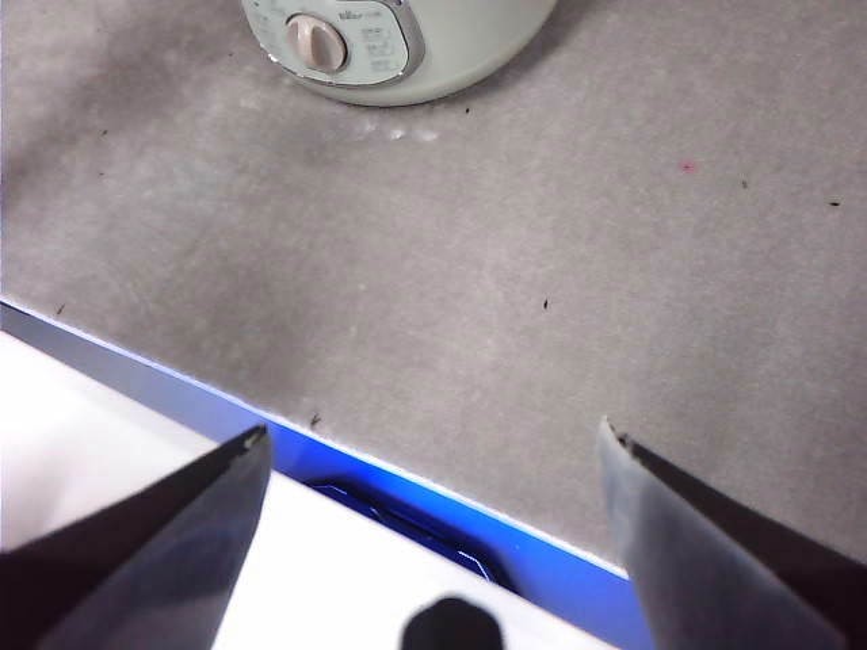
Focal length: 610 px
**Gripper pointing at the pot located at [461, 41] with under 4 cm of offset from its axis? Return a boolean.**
False

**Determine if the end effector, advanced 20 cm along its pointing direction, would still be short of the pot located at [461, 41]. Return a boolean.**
True

